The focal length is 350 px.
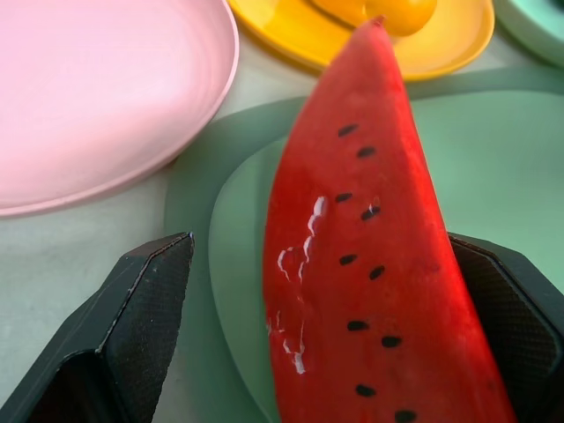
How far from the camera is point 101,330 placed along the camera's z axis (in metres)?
0.058

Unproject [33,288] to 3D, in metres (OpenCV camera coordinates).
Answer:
(-0.090, 0.027, 0.124)

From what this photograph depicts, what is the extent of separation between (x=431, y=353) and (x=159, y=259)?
0.059 meters

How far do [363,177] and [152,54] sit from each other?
154 millimetres

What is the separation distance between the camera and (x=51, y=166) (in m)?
0.141

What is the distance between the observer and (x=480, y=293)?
7.4cm

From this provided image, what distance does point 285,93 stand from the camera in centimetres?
18.8

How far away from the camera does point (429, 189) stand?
7.4 centimetres

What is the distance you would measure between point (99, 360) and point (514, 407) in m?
0.073

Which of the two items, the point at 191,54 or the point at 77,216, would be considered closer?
the point at 77,216

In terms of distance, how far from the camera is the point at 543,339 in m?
0.058

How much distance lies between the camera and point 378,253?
0.247 feet

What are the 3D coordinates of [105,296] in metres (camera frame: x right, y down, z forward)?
(-0.033, 0.016, 0.065)

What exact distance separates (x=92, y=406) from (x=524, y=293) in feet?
0.261

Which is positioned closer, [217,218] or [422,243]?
[422,243]

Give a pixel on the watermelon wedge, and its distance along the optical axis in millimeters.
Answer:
[370,255], 77 millimeters

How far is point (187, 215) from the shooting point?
0.465 ft

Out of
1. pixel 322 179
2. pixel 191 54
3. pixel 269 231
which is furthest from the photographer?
pixel 191 54
